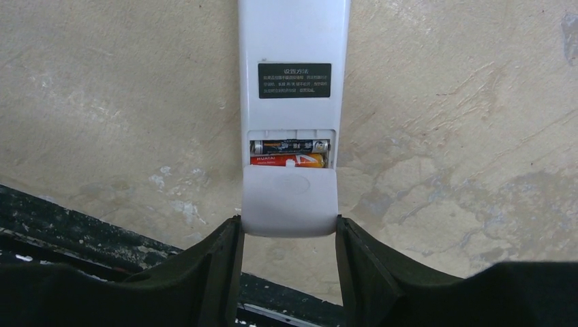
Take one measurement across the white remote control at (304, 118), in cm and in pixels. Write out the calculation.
Actual span ~ 5.3 cm
Endpoints: (241, 118), (340, 118)
Span in pixels = 340 - 241 = 99 px
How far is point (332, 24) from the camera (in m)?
0.143
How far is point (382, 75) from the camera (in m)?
0.174
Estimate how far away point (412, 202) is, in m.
0.212
